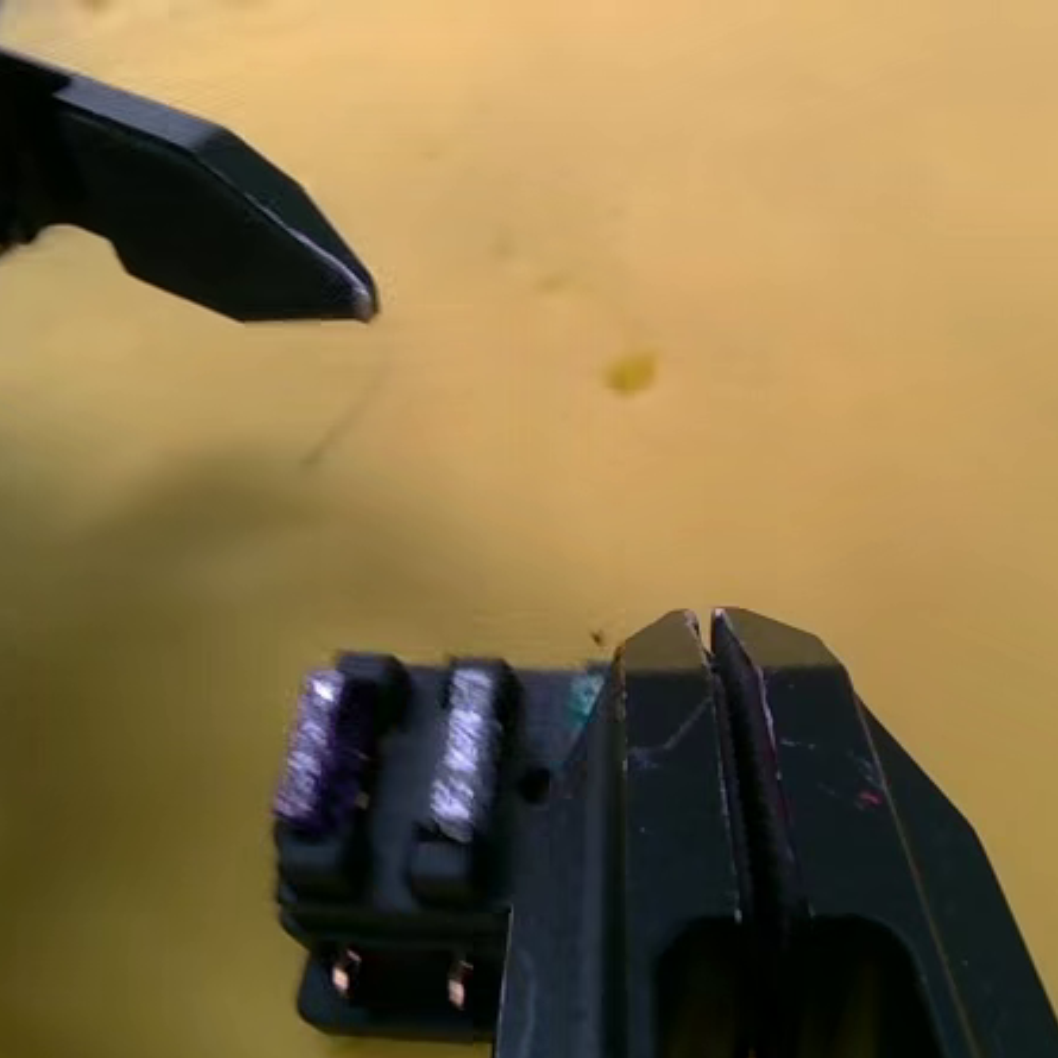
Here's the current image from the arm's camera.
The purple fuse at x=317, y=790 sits 11.4 centimeters from the camera.
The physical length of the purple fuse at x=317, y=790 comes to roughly 2.0 centimeters.
